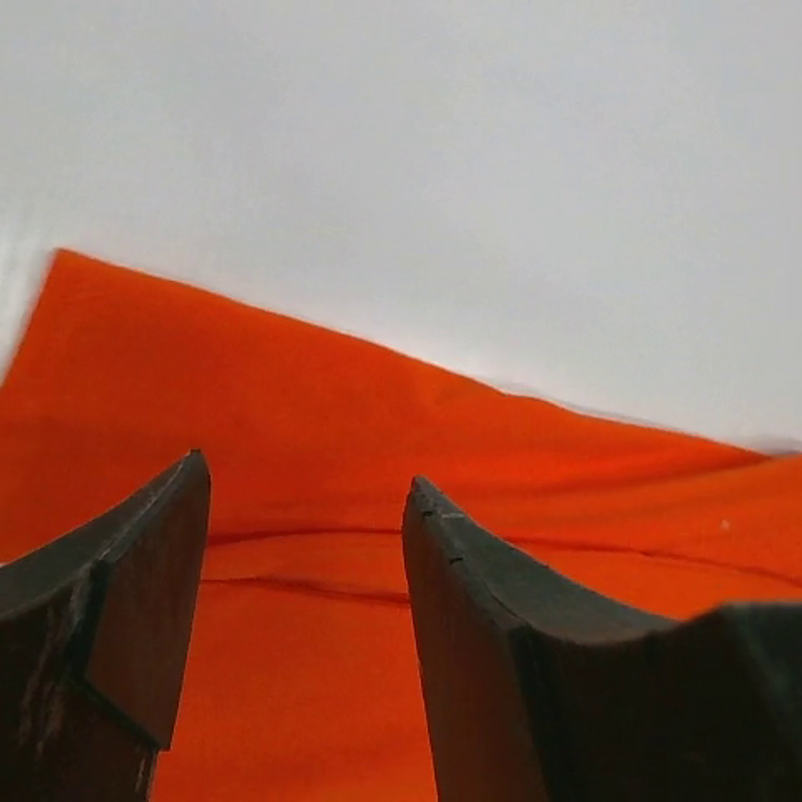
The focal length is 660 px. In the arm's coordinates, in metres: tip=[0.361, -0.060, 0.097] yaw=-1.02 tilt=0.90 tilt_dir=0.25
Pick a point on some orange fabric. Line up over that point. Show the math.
Orange fabric: pixel (137, 368)
Spot straight below the gripper: (226, 458)
Gap right in the image ≈ -0.029 m
Gap up in the image ≈ 0.029 m
Image right, in the arm's axes = (cos(yaw), sin(yaw)) = (cos(-1.02), sin(-1.02)) = (0.523, -0.852)
Image up, in the arm's axes = (-sin(yaw), cos(yaw)) = (0.852, 0.523)
Move = gap right × image right + gap up × image up = -0.029 × (0.523, -0.852) + 0.029 × (0.852, 0.523) = (0.010, 0.040) m
New position = tip + move = (0.361, -0.060) + (0.010, 0.040) = (0.371, -0.020) m
Distance to move = √(0.010² + 0.040²) = 0.041 m
Already lined up (within 0.02 m)? 0.041 ≥ 0.02, so no
